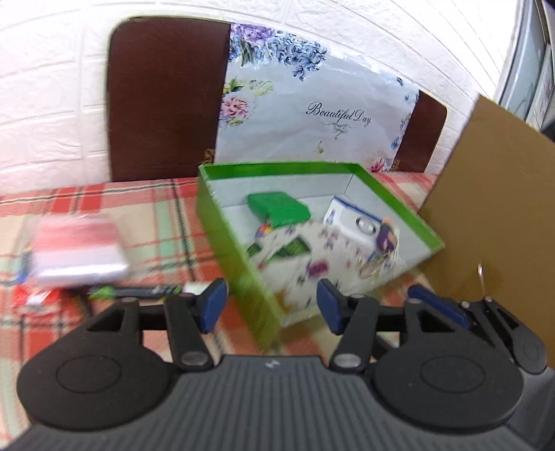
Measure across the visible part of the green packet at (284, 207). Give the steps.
Actual size: about 6.9 cm
Endpoints: (253, 212), (305, 205)
Apparent size = sqrt((305 - 253)^2 + (212 - 205)^2) = 52 px
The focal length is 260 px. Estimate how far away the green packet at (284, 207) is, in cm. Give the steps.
Distance = focal length * actual size / apparent size = 260 * 6.9 / 52 = 34.5 cm
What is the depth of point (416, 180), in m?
0.637
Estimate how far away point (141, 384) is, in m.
0.047
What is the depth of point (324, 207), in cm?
40.8
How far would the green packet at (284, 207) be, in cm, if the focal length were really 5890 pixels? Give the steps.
Distance = focal length * actual size / apparent size = 5890 * 6.9 / 52 = 781.6 cm
